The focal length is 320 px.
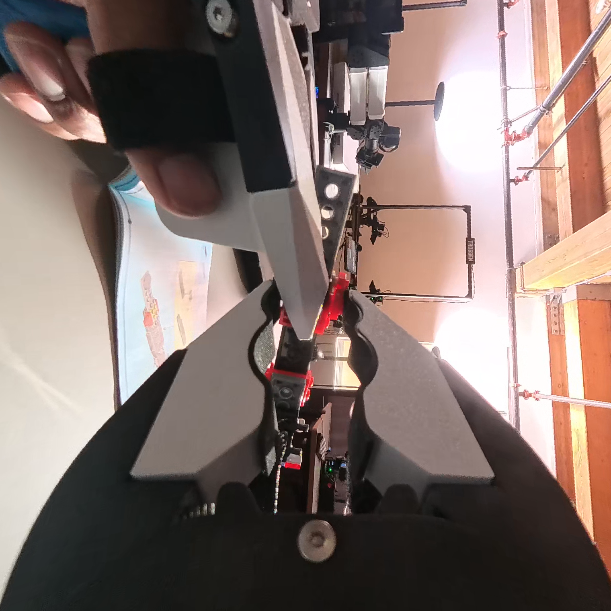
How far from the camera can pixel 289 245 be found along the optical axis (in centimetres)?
10.6

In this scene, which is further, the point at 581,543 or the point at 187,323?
the point at 187,323

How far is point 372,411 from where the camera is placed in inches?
2.97

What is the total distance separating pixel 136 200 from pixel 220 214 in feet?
0.495

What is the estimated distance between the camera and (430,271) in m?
3.853

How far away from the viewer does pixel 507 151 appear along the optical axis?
12.967 feet

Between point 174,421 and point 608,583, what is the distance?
0.083 m

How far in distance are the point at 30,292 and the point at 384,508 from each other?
19.1cm

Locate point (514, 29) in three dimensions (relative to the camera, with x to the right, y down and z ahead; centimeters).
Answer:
(280.5, -367.1, 434.9)

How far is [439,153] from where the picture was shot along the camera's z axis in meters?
4.175

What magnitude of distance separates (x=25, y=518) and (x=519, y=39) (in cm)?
627.5

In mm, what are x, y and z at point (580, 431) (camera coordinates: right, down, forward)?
(2671, 1216, 2971)

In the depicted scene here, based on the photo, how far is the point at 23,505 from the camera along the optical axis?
16.3 cm

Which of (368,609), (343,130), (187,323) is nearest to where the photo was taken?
(368,609)

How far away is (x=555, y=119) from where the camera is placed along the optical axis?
12.306 ft

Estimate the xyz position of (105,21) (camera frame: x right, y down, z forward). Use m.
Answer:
(-0.048, -0.069, 0.084)

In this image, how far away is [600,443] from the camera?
2856mm

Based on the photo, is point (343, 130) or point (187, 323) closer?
point (187, 323)

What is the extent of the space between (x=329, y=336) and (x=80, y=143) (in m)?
3.853

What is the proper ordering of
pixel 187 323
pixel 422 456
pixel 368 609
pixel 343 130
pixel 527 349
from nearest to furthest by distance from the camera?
pixel 368 609
pixel 422 456
pixel 187 323
pixel 343 130
pixel 527 349

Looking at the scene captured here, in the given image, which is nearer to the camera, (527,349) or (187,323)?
(187,323)

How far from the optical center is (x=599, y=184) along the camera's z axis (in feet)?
10.844

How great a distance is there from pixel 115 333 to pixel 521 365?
4.376 m
